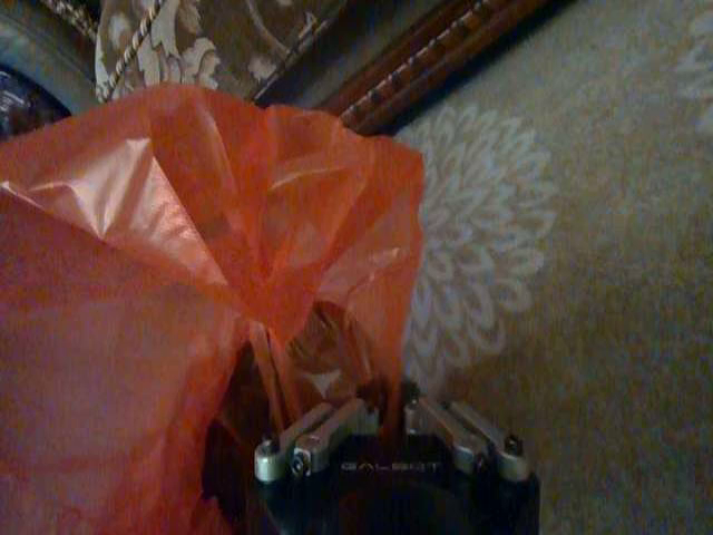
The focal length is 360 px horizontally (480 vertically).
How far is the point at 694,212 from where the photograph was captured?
1.303ft

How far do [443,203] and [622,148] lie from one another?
25.1 centimetres

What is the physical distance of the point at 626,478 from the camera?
348mm

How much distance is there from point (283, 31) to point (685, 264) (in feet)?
1.738

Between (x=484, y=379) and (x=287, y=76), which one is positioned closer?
(x=484, y=379)

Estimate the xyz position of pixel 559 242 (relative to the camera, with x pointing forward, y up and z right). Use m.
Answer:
(0.476, 0.032, 0.263)

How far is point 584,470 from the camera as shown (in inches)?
14.51

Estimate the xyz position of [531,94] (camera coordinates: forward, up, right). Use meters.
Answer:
(0.593, 0.223, 0.283)

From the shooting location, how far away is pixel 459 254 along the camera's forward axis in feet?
1.844

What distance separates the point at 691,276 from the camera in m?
0.379

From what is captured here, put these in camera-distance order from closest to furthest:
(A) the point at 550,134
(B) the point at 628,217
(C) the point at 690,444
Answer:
(C) the point at 690,444, (B) the point at 628,217, (A) the point at 550,134

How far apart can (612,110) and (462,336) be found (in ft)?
1.025

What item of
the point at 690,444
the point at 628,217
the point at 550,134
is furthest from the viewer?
the point at 550,134

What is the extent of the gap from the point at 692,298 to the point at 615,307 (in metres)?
0.066

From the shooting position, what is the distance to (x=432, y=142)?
2.261 ft

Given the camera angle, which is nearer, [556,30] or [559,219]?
[559,219]

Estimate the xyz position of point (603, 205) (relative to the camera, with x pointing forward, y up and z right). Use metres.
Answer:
(0.461, 0.066, 0.311)

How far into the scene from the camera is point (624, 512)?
1.116ft

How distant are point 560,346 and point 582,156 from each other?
0.214 metres

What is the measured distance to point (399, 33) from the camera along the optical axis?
597mm

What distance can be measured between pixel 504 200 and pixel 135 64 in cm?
57.8

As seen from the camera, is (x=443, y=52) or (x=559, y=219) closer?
(x=559, y=219)

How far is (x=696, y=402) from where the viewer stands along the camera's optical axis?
0.340 metres
